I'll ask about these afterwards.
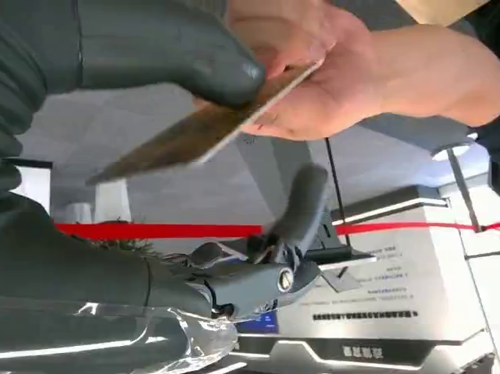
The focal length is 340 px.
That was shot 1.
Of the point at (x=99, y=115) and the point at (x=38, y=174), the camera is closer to the point at (x=99, y=115).
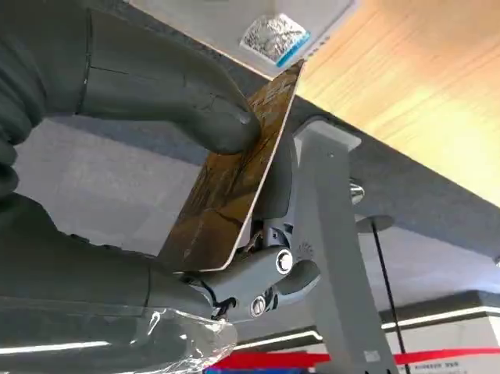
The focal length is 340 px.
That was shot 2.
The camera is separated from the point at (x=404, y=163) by 1.75 m.
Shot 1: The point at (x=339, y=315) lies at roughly 5.94 m from the camera.
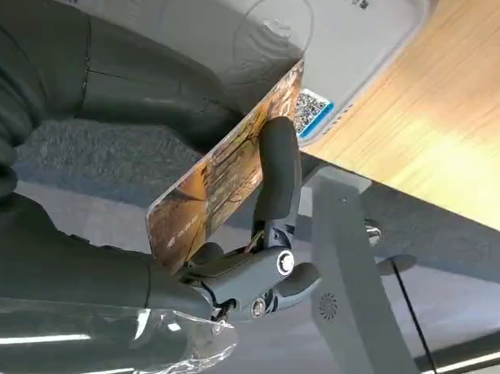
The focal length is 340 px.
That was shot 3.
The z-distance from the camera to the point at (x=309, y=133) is 0.16 m.
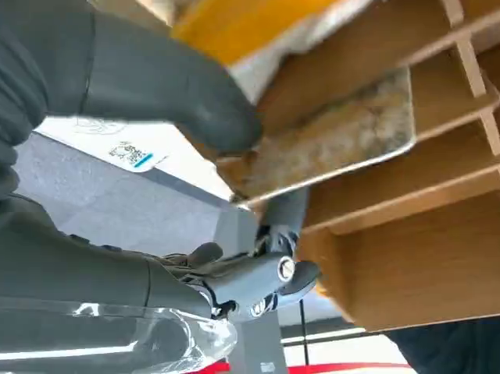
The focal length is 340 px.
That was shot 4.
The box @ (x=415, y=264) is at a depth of 0.19 m.
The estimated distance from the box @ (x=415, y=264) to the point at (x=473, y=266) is 0.03 m.
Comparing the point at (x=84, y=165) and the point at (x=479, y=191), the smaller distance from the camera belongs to the point at (x=479, y=191).
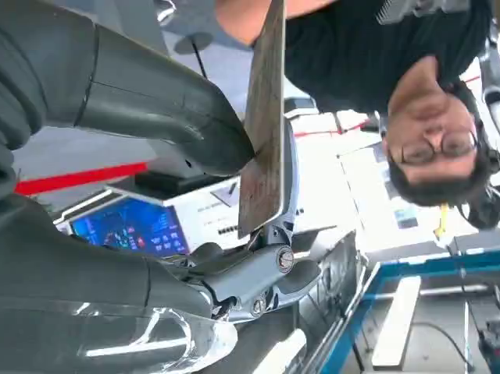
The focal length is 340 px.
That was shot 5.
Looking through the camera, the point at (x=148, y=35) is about 1.34 m away.
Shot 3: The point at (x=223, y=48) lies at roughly 0.12 m from the camera.
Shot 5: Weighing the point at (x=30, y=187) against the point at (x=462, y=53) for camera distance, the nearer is the point at (x=462, y=53).
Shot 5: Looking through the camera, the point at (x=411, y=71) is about 0.75 m away.
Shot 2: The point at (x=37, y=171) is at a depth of 1.59 m.
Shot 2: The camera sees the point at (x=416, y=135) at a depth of 0.27 m.
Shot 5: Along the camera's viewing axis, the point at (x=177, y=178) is 1.23 m out.
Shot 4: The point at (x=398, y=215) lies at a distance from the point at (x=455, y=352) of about 0.54 m.
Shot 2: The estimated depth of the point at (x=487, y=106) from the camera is 0.24 m.
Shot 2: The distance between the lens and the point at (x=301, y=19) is 0.14 m.
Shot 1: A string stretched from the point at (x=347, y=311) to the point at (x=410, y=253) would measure 1.50 m.
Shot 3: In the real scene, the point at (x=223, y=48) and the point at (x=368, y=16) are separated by 0.05 m, point to point.
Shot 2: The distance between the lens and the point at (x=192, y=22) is 0.14 m.
